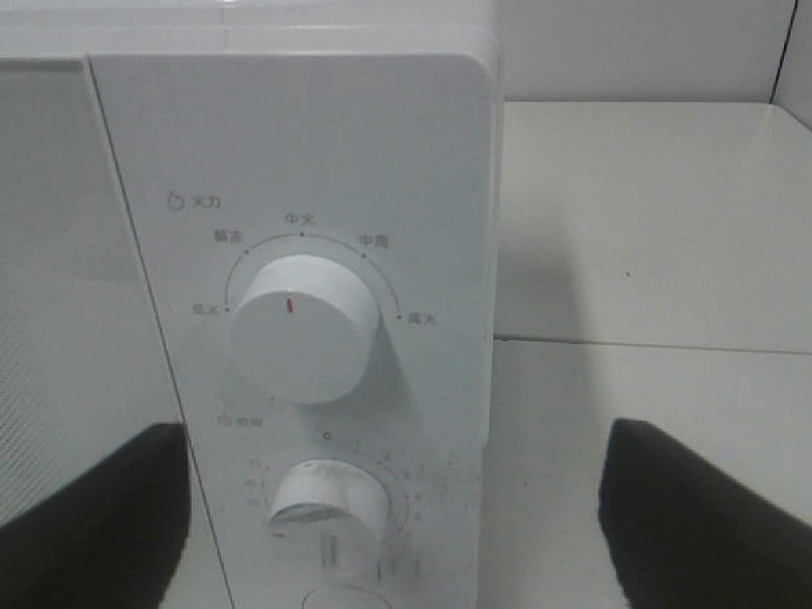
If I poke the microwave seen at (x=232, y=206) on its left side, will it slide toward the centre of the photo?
yes

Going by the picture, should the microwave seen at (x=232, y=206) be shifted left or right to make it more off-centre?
left

